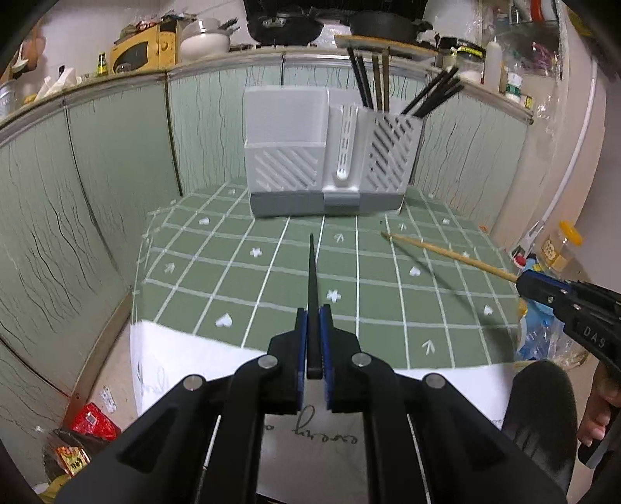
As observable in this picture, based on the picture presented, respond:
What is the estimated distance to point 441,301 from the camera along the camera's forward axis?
238mm

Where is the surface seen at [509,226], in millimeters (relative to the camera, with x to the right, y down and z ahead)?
(774, -124, 690)

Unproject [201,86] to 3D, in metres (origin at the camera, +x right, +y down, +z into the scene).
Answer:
(-0.379, -0.593, 0.603)

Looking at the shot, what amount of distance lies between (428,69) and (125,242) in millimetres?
1114

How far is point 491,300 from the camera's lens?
24.0cm

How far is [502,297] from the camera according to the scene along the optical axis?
24.2 centimetres

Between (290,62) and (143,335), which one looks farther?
(290,62)

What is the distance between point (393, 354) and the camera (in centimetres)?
19.1

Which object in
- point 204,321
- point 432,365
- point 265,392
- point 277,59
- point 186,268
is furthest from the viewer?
point 277,59

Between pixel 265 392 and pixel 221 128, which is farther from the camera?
pixel 221 128

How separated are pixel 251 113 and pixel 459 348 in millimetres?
363

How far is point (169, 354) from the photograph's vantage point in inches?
6.78

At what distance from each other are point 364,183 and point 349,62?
51.7 centimetres

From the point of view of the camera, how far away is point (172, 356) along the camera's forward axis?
0.17 m

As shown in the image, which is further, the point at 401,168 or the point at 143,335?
the point at 401,168

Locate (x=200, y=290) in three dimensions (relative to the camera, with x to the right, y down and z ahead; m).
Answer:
(-0.116, 0.035, 0.231)

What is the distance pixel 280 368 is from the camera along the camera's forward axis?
0.238 feet

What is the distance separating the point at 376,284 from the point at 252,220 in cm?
19.5

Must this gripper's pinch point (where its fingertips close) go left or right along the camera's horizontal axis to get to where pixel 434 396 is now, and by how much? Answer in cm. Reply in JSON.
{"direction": "right", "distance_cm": 3.6}

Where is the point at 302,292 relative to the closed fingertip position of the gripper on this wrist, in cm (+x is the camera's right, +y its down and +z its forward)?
(-0.8, 0.0, 11.0)

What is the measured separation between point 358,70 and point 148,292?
34.7 centimetres

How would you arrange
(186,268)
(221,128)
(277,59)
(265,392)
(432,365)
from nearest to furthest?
(265,392)
(432,365)
(186,268)
(277,59)
(221,128)

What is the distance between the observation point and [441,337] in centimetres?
20.4

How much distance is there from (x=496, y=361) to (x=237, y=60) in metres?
0.93

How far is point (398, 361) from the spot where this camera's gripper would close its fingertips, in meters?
0.11

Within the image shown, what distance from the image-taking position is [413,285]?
10.01 inches

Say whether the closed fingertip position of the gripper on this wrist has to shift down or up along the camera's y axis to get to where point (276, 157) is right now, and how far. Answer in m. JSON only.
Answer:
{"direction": "up", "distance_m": 0.164}
